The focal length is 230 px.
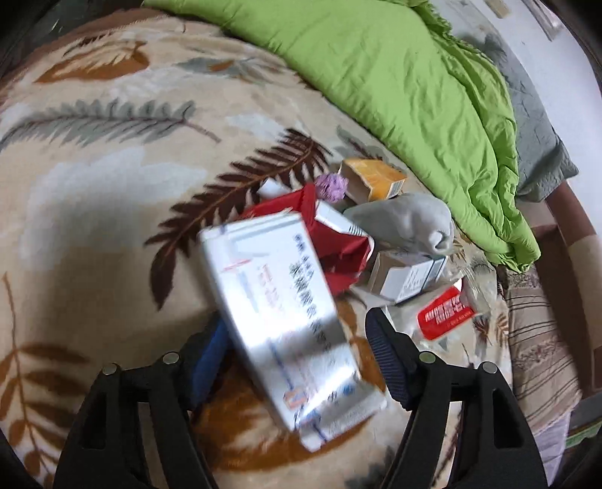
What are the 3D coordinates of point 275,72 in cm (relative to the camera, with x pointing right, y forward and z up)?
(-3.8, 28.2, 27.8)

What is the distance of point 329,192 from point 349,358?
138 mm

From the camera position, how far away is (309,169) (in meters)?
0.217

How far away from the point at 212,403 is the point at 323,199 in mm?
179

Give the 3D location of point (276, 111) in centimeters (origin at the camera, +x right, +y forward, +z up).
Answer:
(-2.6, 21.9, 15.1)

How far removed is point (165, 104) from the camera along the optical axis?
146mm

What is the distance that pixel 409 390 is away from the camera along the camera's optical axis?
0.205 ft

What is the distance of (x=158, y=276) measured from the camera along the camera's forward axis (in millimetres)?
105

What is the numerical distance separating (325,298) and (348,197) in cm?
14.9

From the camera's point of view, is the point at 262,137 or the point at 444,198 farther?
the point at 444,198

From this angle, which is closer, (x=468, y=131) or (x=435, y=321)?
(x=435, y=321)

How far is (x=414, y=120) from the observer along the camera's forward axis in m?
0.387

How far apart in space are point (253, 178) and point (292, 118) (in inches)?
4.73

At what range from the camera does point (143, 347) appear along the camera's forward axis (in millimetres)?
85

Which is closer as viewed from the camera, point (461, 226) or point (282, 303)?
point (282, 303)

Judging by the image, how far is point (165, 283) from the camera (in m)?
0.105

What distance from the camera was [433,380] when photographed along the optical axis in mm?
60

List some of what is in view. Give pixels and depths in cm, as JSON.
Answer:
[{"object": "blurred white carton", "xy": [286, 320], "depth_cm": 10.1}, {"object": "orange box", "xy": [376, 179], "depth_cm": 22.4}, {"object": "small white box", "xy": [406, 275], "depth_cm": 16.3}, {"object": "red box", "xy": [331, 241], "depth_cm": 14.5}, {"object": "red-labelled wrapper", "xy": [448, 312], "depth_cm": 17.3}, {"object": "grey sock", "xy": [410, 222], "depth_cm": 15.8}]
